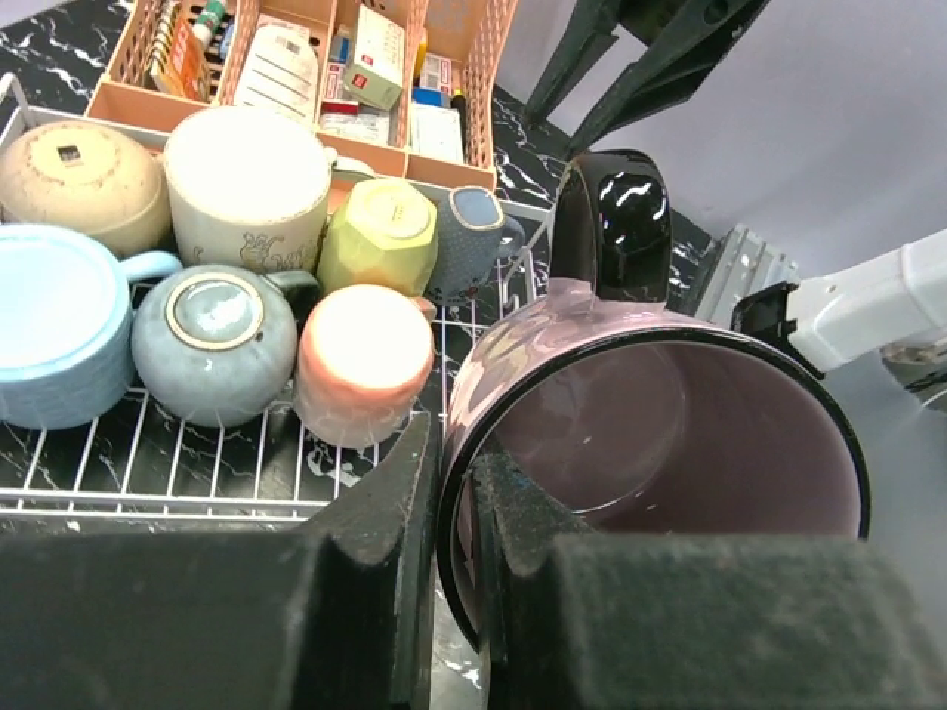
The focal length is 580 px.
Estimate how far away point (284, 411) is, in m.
0.456
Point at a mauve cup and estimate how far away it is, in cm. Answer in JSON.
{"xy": [659, 420], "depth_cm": 16.3}
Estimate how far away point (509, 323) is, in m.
0.146
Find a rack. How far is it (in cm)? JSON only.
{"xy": [136, 465], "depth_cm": 40.5}
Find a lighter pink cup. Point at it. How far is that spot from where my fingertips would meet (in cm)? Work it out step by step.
Where the fingertips would meet: at (455, 432), depth: about 14.9 cm
Lighter pink cup: at (366, 343), depth: about 35.3 cm
Forward = object depth - fingertip depth = 35.3 - 14.9 = 20.4 cm
Right of the fingertips: about -5.7 cm
Down from the fingertips: about -2.8 cm
Total distance = sqrt(forward^2 + right^2 + down^2) = sqrt(20.4^2 + (-5.7)^2 + (-2.8)^2) = 21.4 cm
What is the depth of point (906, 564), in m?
0.594
